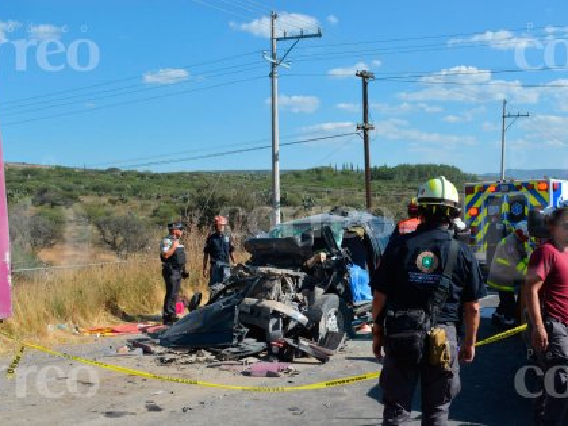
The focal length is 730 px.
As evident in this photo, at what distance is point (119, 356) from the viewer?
9292mm

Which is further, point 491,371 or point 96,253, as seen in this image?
point 96,253

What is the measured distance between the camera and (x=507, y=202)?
51.9 feet

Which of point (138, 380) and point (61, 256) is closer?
point (138, 380)

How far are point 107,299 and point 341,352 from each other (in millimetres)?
4775

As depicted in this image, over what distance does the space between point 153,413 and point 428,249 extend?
360 centimetres

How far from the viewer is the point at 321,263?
10.3 m

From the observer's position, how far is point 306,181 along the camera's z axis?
7078cm

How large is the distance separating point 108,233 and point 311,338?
2043 cm

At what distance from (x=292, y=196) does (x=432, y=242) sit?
41172mm

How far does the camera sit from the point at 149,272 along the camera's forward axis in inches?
537

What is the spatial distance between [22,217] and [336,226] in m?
16.9

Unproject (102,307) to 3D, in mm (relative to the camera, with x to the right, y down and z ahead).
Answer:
(-3016, 1571, 12266)

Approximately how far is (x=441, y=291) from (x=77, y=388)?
4726mm

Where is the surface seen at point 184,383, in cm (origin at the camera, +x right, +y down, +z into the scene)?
(-100, 172, 742)

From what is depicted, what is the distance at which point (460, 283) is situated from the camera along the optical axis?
14.5ft

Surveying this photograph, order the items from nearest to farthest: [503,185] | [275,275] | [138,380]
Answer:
[138,380] → [275,275] → [503,185]

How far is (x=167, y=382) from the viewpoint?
801 cm

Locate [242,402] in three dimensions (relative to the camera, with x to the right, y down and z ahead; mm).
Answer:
(-400, 1838, 7136)

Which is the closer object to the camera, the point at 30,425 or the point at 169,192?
the point at 30,425

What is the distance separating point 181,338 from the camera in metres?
9.38

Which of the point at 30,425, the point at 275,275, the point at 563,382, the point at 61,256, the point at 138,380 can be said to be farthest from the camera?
the point at 61,256

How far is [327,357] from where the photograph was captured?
9066 millimetres
